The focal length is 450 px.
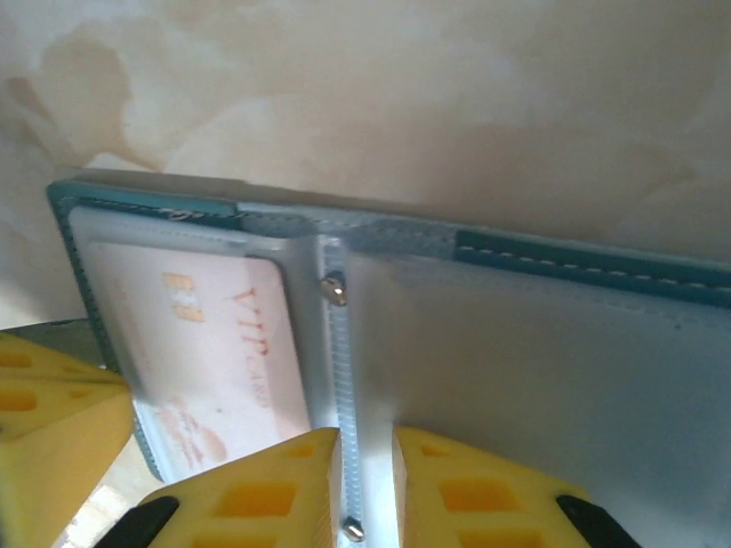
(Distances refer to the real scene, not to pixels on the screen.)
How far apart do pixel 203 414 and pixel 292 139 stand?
7.4 centimetres

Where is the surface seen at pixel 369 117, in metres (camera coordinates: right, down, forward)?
(0.001, -0.026, 0.072)

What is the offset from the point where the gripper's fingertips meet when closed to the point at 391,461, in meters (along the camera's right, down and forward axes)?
(0.005, 0.005, 0.006)

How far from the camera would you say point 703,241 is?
0.198 ft

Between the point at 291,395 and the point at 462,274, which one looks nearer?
the point at 462,274

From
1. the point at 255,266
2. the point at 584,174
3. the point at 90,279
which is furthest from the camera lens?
the point at 90,279

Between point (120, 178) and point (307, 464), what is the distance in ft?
0.249

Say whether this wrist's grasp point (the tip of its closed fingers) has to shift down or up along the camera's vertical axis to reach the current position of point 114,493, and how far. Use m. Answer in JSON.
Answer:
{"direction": "down", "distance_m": 0.054}

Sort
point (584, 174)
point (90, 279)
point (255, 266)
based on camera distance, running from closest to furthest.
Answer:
point (584, 174) < point (255, 266) < point (90, 279)

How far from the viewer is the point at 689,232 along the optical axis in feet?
0.199

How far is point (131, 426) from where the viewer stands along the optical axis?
12.0cm

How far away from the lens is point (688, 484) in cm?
7.5

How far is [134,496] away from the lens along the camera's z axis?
17.7 cm

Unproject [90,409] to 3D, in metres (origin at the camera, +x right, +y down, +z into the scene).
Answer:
(-0.063, 0.030, 0.102)

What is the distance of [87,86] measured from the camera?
0.093 metres

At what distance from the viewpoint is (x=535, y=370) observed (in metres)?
0.077

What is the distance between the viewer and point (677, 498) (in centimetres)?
7.7

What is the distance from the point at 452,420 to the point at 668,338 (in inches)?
1.59

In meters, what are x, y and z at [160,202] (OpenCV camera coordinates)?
(-0.043, -0.016, 0.094)

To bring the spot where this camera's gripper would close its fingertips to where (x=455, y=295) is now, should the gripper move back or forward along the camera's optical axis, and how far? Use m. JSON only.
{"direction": "back", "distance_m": 0.017}

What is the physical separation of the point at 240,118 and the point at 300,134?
13 millimetres

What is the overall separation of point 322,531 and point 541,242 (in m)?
0.054

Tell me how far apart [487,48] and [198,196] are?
0.062m

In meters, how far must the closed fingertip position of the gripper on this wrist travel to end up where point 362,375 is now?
0.016

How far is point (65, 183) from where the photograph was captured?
107mm

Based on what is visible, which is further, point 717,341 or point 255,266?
point 255,266

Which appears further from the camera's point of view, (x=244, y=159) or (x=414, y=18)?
(x=244, y=159)
